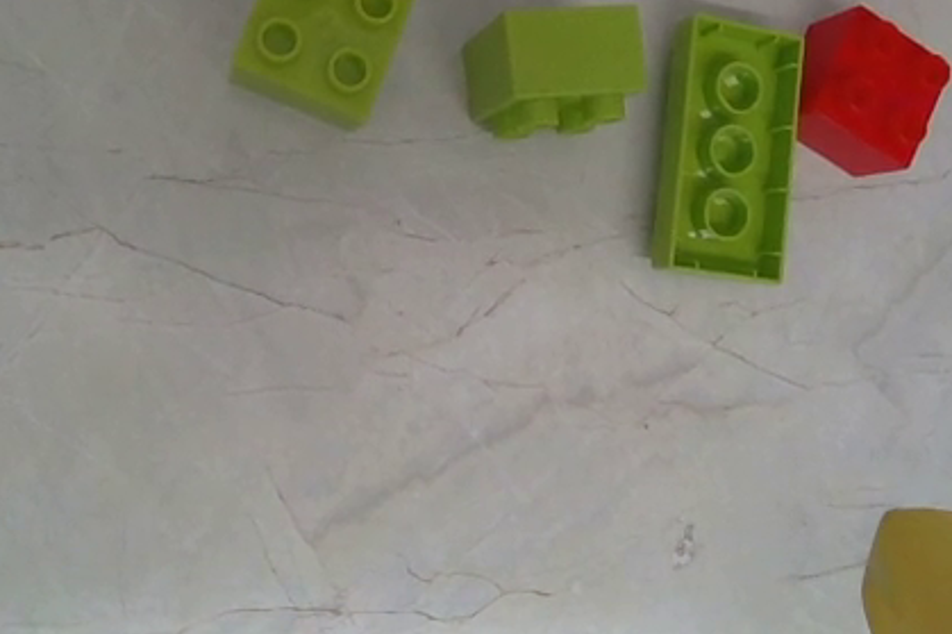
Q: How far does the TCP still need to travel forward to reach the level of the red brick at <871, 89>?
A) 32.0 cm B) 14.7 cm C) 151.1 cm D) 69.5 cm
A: B
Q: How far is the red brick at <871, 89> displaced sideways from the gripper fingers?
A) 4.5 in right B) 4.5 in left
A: A
